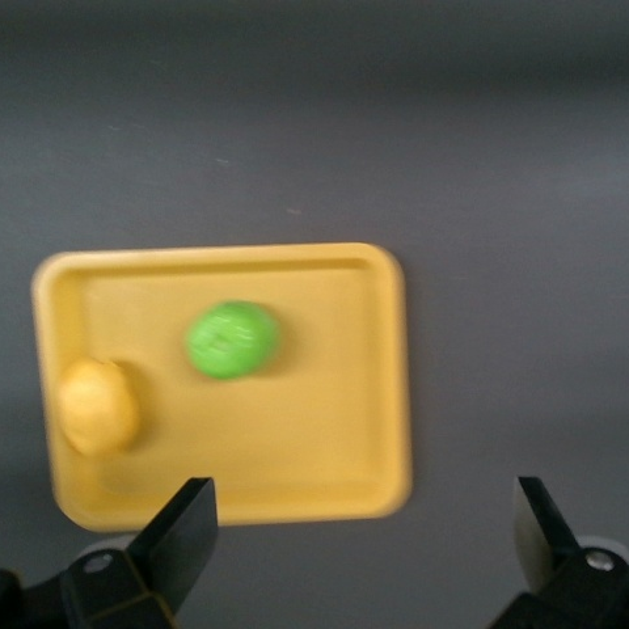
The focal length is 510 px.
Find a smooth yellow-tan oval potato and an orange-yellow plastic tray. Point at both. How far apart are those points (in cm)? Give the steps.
Smooth yellow-tan oval potato: at (98, 406), depth ≈ 45.5 cm
Orange-yellow plastic tray: at (299, 439), depth ≈ 51.2 cm
Difference in the image plane ≈ 17.7 cm
Depth difference = 51.2 - 45.5 = 5.7 cm
Total distance = √(difference in the image plane² + depth difference²) = √(17.7² + 5.7²) = 18.6 cm
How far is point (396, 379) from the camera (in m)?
0.481
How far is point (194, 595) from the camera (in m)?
0.526
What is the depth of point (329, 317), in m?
0.501
